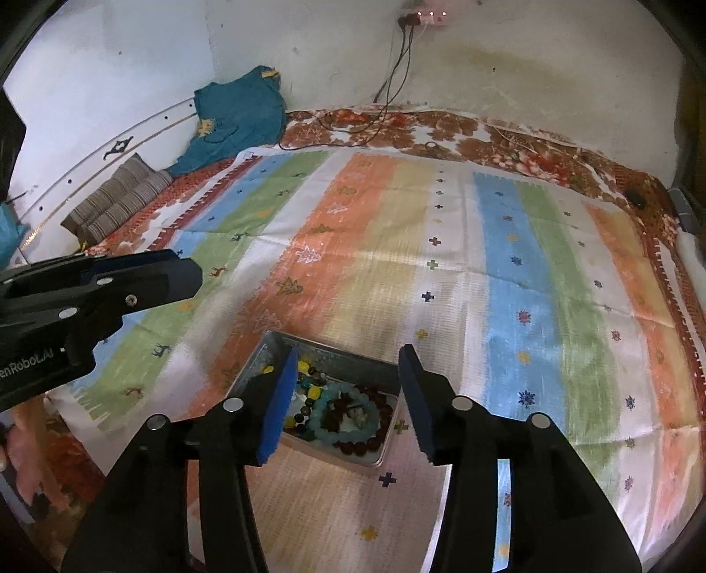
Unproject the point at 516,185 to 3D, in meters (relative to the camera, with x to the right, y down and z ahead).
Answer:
(0.412, -0.259, 0.558)

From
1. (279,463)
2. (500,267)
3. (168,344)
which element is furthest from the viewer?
(500,267)

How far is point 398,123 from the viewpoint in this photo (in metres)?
0.799

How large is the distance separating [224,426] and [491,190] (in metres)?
0.651

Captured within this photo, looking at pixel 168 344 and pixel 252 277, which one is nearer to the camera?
pixel 168 344

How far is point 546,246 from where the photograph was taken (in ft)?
1.331

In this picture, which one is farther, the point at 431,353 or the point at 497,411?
the point at 431,353

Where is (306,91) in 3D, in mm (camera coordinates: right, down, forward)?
(-188, -814, 891)

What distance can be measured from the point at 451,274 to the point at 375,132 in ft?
2.084

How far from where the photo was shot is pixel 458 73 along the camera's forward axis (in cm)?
66.1

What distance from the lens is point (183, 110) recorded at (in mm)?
819

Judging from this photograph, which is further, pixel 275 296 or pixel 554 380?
pixel 275 296

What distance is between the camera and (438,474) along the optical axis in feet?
0.647

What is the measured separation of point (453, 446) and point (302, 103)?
122.5cm

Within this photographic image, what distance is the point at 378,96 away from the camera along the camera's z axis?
83.1 cm

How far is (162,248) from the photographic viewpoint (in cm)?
47.5

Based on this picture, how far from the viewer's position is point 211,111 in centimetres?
84.6

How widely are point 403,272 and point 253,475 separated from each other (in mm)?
316

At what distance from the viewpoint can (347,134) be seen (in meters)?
0.783

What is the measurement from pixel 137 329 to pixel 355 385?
1.151 ft

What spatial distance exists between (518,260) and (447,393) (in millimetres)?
389

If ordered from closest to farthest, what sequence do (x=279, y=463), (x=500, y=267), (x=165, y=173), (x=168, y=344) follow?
(x=279, y=463) → (x=168, y=344) → (x=500, y=267) → (x=165, y=173)

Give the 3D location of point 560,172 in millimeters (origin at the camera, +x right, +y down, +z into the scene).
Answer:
(630, -354, 587)
